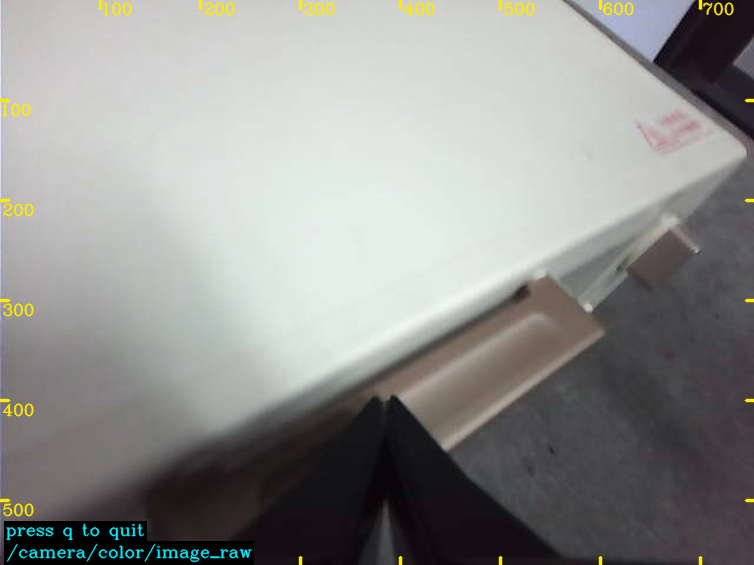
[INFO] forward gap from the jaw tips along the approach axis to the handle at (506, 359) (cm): 2.9
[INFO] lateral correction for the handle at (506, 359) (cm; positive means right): 3.3
